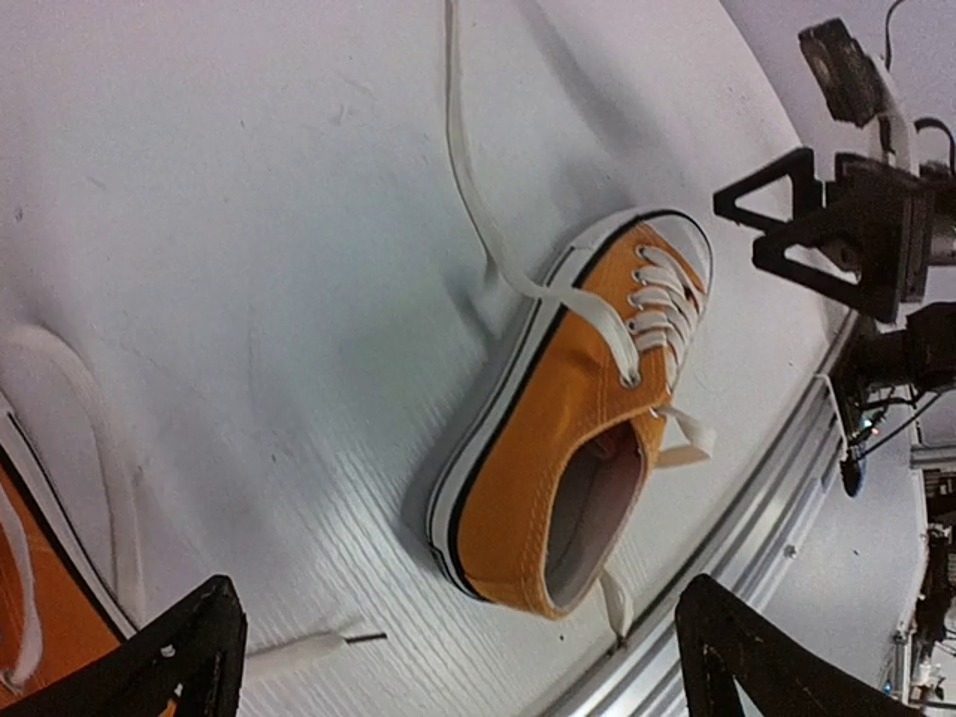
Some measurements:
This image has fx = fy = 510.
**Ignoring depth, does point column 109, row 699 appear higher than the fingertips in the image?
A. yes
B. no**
B.

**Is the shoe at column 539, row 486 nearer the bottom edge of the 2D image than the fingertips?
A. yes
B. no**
B.

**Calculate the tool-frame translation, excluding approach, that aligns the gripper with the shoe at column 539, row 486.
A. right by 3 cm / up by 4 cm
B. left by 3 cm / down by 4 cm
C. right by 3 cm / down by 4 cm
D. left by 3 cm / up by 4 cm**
C.

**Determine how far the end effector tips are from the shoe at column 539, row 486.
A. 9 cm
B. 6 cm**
A.

